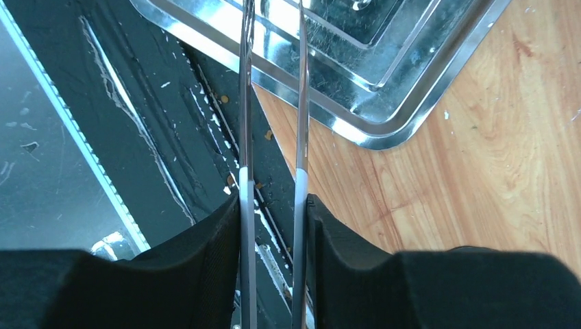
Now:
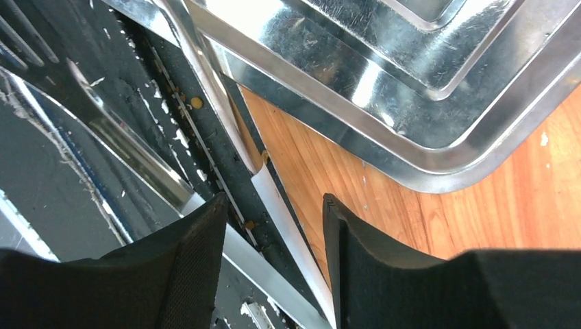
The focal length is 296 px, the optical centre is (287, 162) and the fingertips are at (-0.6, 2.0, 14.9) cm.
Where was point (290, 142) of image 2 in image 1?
[285, 120]
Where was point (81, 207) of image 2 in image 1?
[147, 167]
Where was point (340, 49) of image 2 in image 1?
[313, 61]
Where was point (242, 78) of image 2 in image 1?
[254, 78]
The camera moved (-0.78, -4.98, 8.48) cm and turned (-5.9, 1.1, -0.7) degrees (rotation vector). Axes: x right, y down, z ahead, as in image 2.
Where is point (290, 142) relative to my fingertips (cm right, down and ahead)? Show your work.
Same point in image 1: (285, 120)
Lens distortion: small
Without the rotation = (285, 120) rotated by (5.9, -1.1, 0.7) degrees = (280, 88)
Parallax in y = 88 - 142 = -54 px
Pixels from centre = 88 - 162 = -74 px
Depth = (focal length × move down - pixels from centre × move ahead) / parallax = (296 × (-4.98) - (-74) × 8.48) / (-54) = (-1474.08 - (-627.52)) / (-54) = -846.56 / (-54) = 15.7 cm
Right of the camera = (x - centre x) × depth / focal length = (290 - 287) × 15.7 / 296 = 0.2 cm
Down from the camera = (y - centre y) × depth / focal length = (142 - 162) × 15.7 / 296 = -1.1 cm
From the fingertips = (right, down, depth) - fingertips = (0.2, -1.1, 15.7) - (-0.6, 2.0, 14.9) = (0.8, -3.1, 0.8) cm
Would closing now pinch that exact spot? no
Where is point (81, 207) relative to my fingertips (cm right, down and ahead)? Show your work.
Same point in image 1: (147, 167)
Lens distortion: small
Without the rotation = (147, 167) rotated by (5.9, -1.1, 0.7) degrees = (140, 135)
Parallax in y = 135 - 207 = -72 px
Pixels from centre = 135 - 162 = -27 px
Depth = (focal length × move down - pixels from centre × move ahead) / parallax = (296 × (-4.98) - (-27) × 8.48) / (-72) = (-1474.08 - (-228.96)) / (-72) = -1245.12 / (-72) = 17.3 cm
Right of the camera = (x - centre x) × depth / focal length = (81 - 287) × 17.3 / 296 = -12.0 cm
Down from the camera = (y - centre y) × depth / focal length = (207 - 162) × 17.3 / 296 = 2.6 cm
From the fingertips = (right, down, depth) - fingertips = (-12.0, 2.6, 17.3) - (-0.6, 2.0, 14.9) = (-11.4, 0.6, 2.4) cm
Would closing now pinch that exact spot? no
